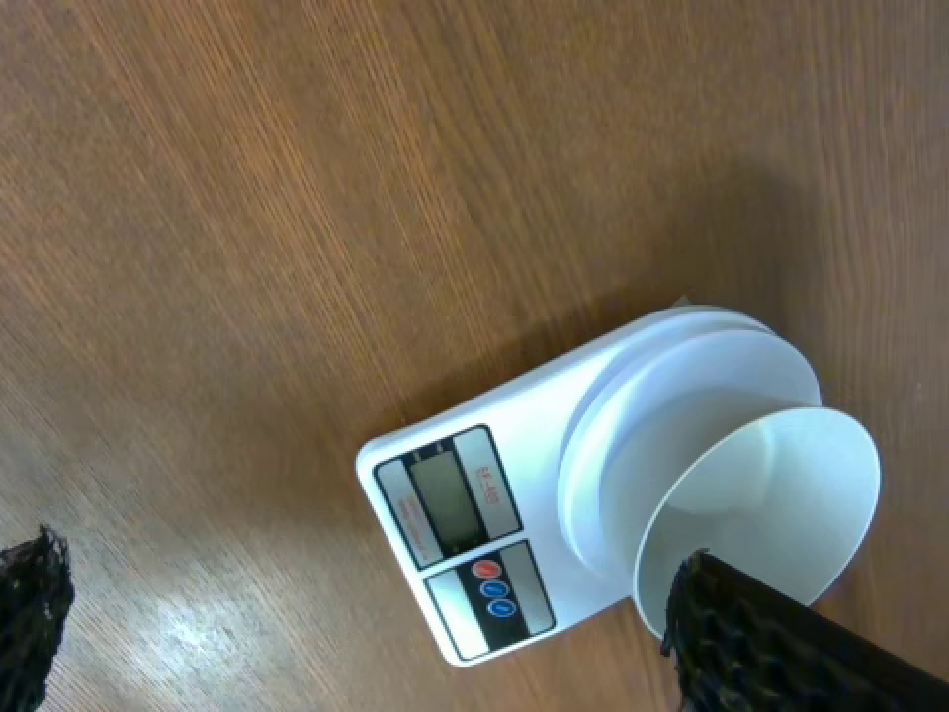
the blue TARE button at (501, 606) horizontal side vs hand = right
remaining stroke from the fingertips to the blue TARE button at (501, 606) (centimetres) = 17.3
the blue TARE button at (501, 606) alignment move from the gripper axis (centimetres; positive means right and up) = (+6.3, -19.3)
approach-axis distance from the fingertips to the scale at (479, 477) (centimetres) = 17.3
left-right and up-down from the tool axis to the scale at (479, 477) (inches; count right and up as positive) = (+1.8, -4.3)
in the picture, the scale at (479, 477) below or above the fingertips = above
